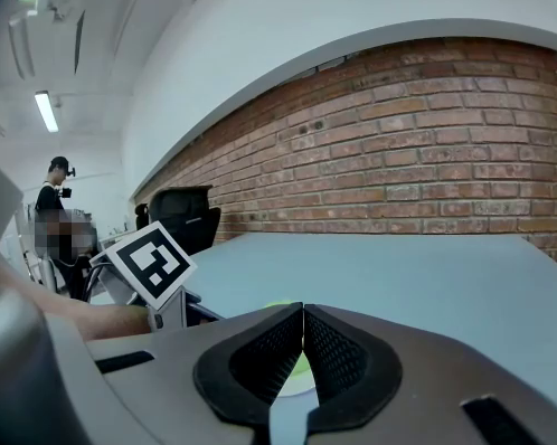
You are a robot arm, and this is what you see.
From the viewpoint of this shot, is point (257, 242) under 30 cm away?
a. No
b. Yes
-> a. No
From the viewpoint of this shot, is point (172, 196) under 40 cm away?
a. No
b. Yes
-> a. No
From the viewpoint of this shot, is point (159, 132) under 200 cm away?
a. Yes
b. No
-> a. Yes
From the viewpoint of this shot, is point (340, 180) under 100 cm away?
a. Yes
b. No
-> a. Yes
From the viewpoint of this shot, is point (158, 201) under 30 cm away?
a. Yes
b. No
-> b. No
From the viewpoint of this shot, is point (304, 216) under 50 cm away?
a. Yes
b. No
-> b. No
